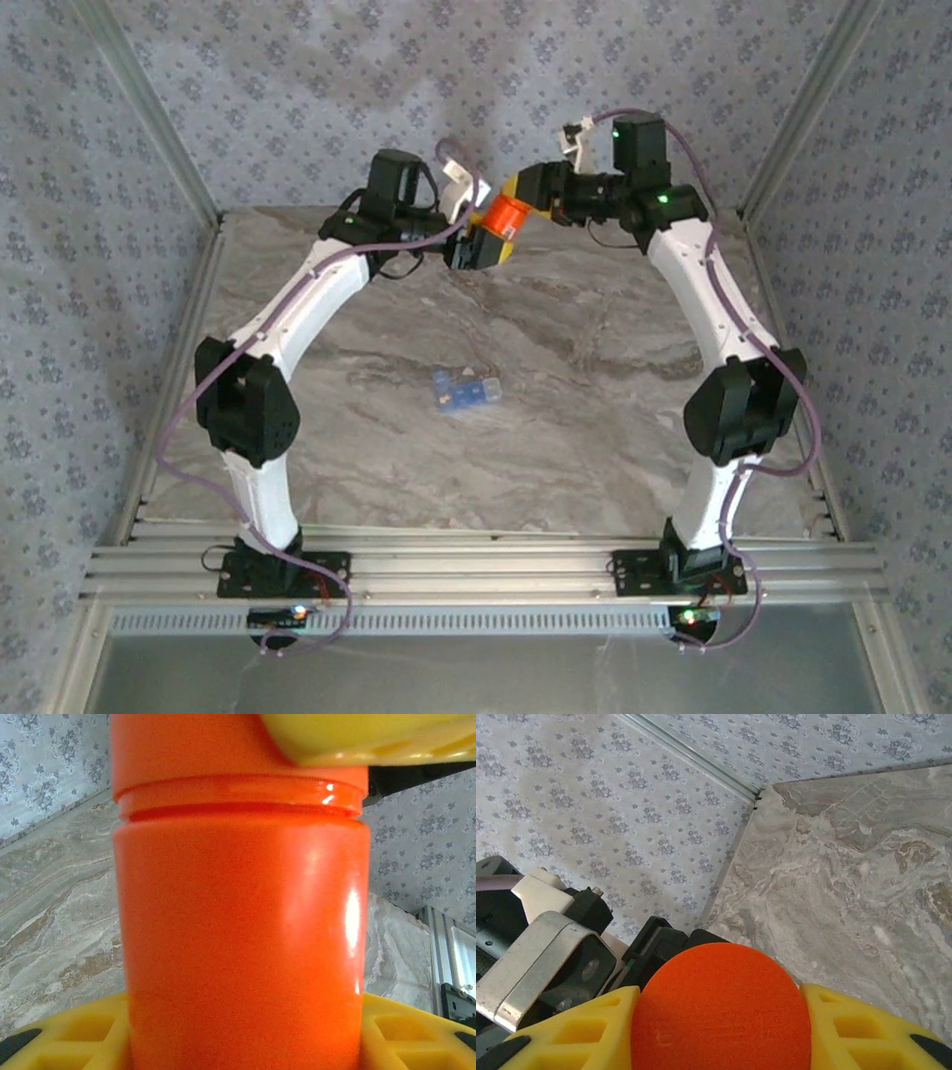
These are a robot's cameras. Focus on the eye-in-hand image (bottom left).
Find the distance between the spot at x=424, y=858 and the camera.
Answer: 63.3 cm
Find the distance between the orange bottle located at x=238, y=937 and the camera.
Answer: 4.8 cm
Find the distance between the spot at x=407, y=912 and the camera.
Answer: 65.9 cm
Find the distance between the spot at x=7, y=974 and the camera.
Answer: 32.1 cm
